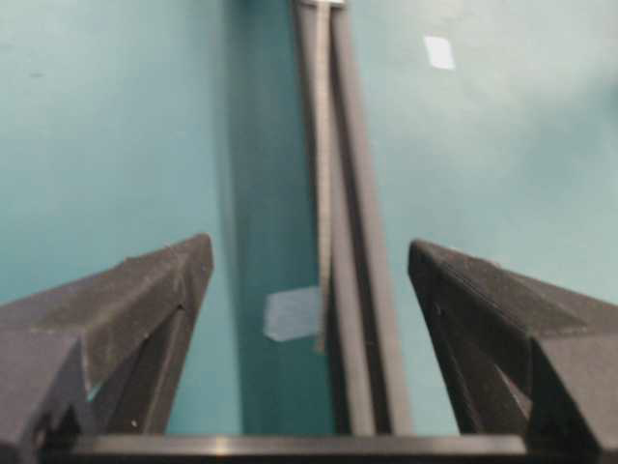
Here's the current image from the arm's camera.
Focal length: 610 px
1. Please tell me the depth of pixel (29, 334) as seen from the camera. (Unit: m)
Approximately 0.095m.
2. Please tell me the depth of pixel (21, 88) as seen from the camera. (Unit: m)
Approximately 0.237m.
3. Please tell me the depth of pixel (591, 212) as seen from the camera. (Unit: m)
Approximately 0.280m.
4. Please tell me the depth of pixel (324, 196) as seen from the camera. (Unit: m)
Approximately 0.211m.
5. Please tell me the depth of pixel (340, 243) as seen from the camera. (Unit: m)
Approximately 0.204m.
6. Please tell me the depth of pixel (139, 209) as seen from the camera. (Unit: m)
Approximately 0.229m.
